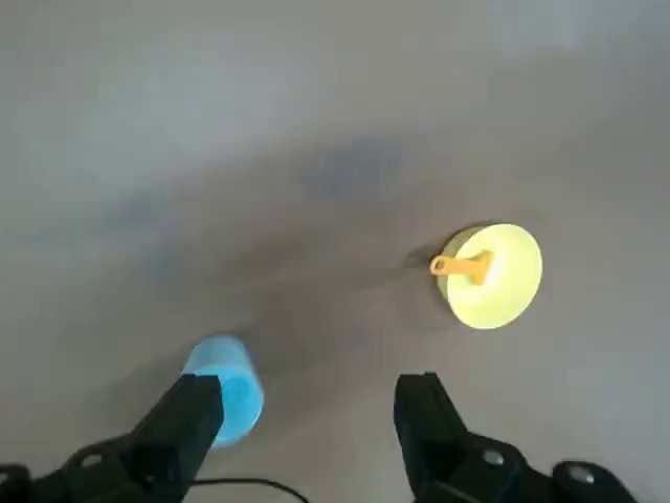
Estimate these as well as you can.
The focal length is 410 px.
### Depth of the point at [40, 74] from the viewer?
~31.8 cm

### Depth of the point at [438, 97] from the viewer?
~41.2 cm

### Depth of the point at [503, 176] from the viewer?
~45.6 cm

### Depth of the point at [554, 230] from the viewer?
~49.5 cm

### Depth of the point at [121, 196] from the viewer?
~35.6 cm

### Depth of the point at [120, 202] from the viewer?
~35.7 cm

